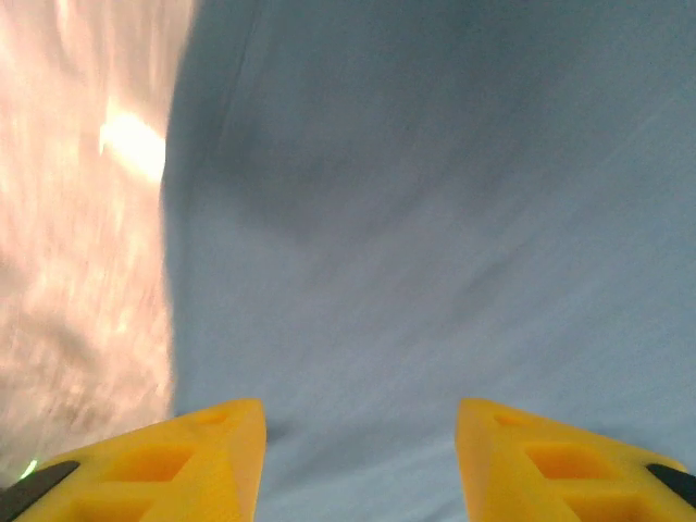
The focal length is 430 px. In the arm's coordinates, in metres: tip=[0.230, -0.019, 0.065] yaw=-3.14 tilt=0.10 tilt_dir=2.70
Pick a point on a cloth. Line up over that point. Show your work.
Cloth: pixel (429, 200)
Going straight down, the gripper lands at: (344, 291)
Error right in the image ≈ 0.025 m
Error up in the image ≈ 0.031 m
Image right, in the arm's axes = (cos(yaw), sin(yaw)) = (cos(-3.14), sin(-3.14)) = (-1.000, -0.002)
Image up, in the arm's axes = (-sin(yaw), cos(yaw)) = (0.002, -1.000)
Move = error right × image right + error up × image up = 0.025 × (-1.000, -0.002) + 0.031 × (0.002, -1.000) = (-0.025, -0.031) m
New position = tip + move = (0.230, -0.019) + (-0.025, -0.031) = (0.205, -0.050) m
Length of the move = √((-0.025)² + (-0.031)²) = 0.040 m
Lined up to begin with (within 0.02 m)? 0.040 ≥ 0.02, so no
